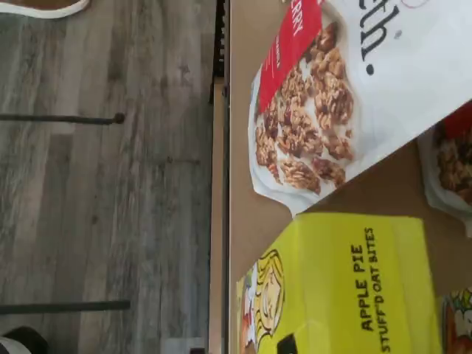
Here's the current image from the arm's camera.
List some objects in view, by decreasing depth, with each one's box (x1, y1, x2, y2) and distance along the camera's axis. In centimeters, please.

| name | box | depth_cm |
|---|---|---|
| black metal rod | [0, 113, 125, 125] | 115.2 |
| black metal rod | [0, 300, 131, 315] | 97.7 |
| white granola bag | [418, 102, 472, 237] | 31.2 |
| white granola bag | [248, 0, 472, 215] | 20.9 |
| yellow snack box | [235, 213, 442, 354] | 15.0 |

